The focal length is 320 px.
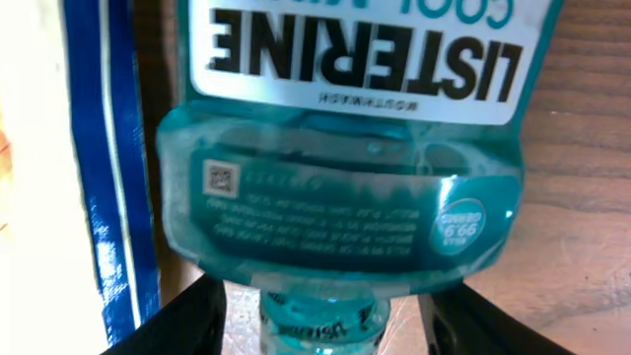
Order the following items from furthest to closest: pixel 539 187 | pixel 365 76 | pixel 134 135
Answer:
pixel 539 187
pixel 134 135
pixel 365 76

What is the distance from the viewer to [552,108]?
0.09 metres

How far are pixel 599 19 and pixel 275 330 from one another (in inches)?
4.56

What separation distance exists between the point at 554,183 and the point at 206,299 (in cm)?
10.5

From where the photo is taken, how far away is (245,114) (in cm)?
5.9

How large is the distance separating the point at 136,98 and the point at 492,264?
0.12m

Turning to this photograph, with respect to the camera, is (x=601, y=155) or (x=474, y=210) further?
(x=601, y=155)

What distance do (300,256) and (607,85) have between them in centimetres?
9.6

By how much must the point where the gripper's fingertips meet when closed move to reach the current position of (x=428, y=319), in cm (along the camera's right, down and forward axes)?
(2.9, 0.1, -1.6)

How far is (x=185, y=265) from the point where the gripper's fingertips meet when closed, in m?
0.04

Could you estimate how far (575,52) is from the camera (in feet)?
0.28

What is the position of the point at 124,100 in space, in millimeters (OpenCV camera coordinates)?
(-43, -17, 72)

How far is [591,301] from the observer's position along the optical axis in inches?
4.39

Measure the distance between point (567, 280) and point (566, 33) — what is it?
8.0 centimetres

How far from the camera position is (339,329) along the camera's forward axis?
0.258ft

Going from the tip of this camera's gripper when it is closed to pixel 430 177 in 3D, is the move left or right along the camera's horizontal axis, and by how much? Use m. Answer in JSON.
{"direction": "right", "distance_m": 0.021}

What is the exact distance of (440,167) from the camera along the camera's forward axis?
2.29 inches

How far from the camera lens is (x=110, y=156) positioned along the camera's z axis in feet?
0.24

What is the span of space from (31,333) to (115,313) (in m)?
0.07

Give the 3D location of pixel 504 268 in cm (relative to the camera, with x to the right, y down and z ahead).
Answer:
(6.4, 3.1, 10.7)

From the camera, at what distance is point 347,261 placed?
6.3cm

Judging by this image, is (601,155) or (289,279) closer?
(289,279)

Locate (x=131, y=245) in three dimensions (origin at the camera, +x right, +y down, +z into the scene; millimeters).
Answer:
(-45, 17, 79)

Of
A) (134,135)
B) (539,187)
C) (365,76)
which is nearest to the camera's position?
(365,76)

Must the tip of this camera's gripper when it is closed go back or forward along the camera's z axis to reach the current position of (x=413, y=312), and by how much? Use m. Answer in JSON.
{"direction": "forward", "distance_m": 0.018}

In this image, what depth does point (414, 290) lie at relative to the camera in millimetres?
67

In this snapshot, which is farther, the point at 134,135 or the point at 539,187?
the point at 539,187
